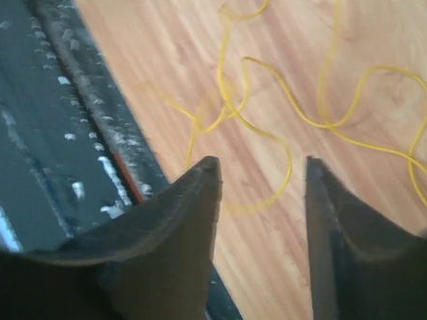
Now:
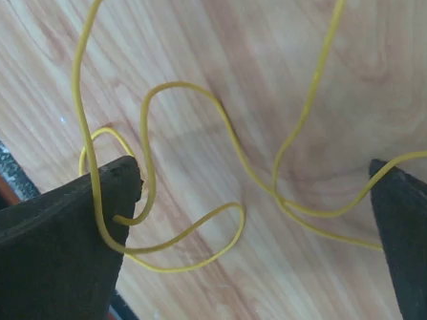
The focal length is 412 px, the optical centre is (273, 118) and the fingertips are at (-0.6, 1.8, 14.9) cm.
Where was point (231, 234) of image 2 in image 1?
[285, 169]
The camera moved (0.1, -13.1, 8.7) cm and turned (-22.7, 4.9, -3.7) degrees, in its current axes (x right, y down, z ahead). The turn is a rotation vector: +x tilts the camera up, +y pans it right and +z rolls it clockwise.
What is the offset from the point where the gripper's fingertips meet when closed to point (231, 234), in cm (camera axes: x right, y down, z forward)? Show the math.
Match in image 1: (285, 169)
Lens distortion: small
Without the rotation = (285, 169) rotated by (22.7, -4.9, 3.7) degrees = (251, 2)
Shift in y = 2 - 234 = -232 px
Pixels from centre = 2 - 118 = -116 px
Depth = (focal length * move down - pixels from centre * move ahead) / shift = (412 * (-13.1) - (-116) * 8.7) / (-232) = (-5397.2 - (-1009.2)) / (-232) = -4388 / (-232) = 18.9 cm
Right of the camera = (x - centre x) * depth / focal length = (231 - 273) * 18.9 / 412 = -1.9 cm
Down from the camera = (y - centre y) * depth / focal length = (234 - 118) * 18.9 / 412 = 5.3 cm
From the fingertips = (right, down, depth) - fingertips = (-1.9, 5.3, 18.9) - (-0.6, 1.8, 14.9) = (-1.3, 3.5, 4.0) cm
Would closing now pinch that exact spot? no
